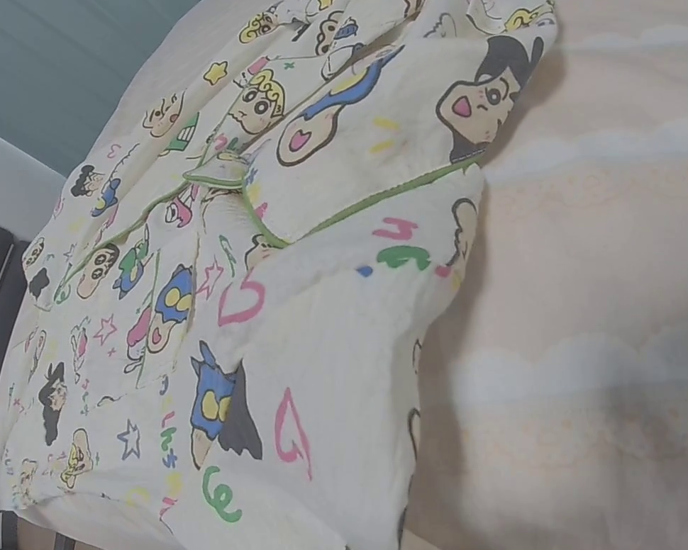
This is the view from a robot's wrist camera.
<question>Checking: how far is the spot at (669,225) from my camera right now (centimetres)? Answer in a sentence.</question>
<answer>Measured from the camera, the spot at (669,225) is 8.8 cm away.</answer>
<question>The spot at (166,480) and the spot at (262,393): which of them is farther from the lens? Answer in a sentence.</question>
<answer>Of the pair the spot at (166,480) and the spot at (262,393), the one farther out is the spot at (166,480).</answer>
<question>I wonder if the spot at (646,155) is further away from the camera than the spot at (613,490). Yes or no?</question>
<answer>Yes.</answer>
